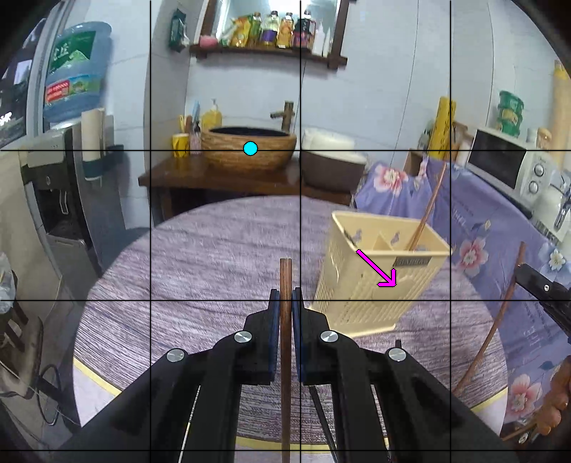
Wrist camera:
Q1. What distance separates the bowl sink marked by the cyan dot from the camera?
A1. 0.674 m

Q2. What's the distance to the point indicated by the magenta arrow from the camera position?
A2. 0.212 m

